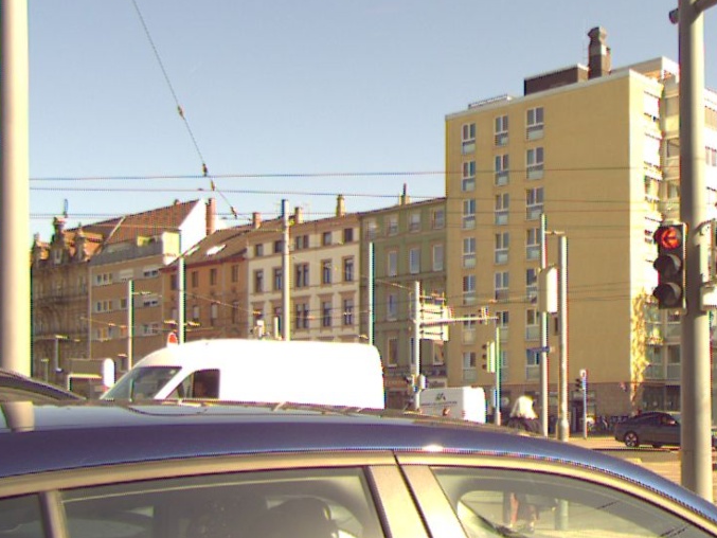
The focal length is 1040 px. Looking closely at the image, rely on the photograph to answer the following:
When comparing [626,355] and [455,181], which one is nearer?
[626,355]

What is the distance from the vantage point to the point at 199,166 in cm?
1899

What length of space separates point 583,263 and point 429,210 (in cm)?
1492

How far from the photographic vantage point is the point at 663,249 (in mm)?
10150

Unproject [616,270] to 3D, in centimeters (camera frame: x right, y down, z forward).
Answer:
(1703, 13, 6799)

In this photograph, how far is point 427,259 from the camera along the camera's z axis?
3142 inches

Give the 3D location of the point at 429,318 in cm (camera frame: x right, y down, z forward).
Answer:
(338, 220, 4837)

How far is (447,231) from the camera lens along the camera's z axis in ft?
257

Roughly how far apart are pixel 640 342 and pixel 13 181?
63.5m

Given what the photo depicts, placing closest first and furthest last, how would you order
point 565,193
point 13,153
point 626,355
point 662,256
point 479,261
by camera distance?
point 13,153 < point 662,256 < point 626,355 < point 565,193 < point 479,261

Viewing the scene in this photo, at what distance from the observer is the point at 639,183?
69312mm

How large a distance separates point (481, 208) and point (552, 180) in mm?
6361

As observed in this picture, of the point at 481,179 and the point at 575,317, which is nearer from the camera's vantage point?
the point at 575,317

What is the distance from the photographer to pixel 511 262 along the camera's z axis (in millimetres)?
73933

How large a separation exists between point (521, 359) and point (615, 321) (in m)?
7.94

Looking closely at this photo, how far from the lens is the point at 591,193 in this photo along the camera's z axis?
6979 cm

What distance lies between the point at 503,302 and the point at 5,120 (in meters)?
66.7

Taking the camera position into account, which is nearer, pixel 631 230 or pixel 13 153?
pixel 13 153

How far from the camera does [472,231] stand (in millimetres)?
76612

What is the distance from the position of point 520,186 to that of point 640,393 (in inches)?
647

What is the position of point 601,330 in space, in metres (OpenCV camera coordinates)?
(16.11, 3.94, 68.21)

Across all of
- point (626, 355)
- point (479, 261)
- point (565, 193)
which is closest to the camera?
point (626, 355)

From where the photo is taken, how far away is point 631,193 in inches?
2707
